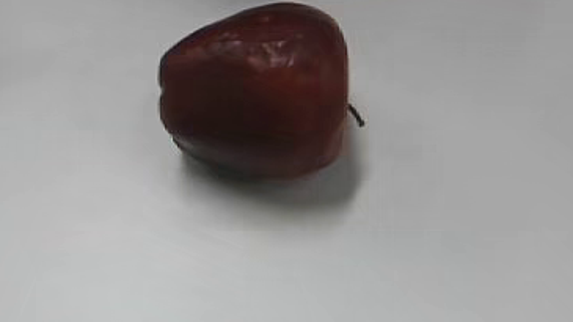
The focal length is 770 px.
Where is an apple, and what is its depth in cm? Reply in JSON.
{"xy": [258, 87], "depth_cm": 27.7}
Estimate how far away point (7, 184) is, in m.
0.315
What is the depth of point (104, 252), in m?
0.309
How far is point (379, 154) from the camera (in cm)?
34.1
